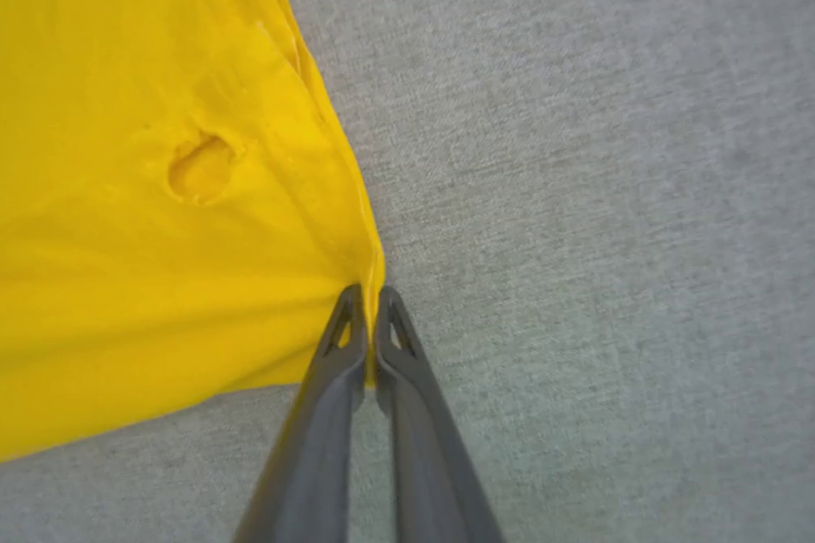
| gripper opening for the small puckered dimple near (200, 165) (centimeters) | 1.6 |
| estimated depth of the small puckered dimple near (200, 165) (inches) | 4.1 |
